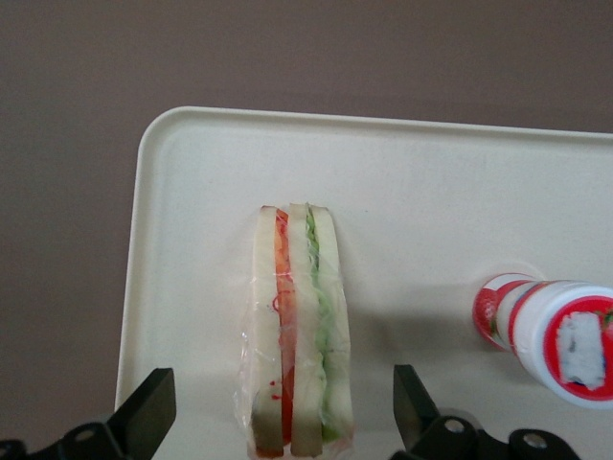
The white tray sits 24.5 cm from the camera.
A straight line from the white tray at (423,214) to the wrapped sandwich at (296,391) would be 14.4 cm long.
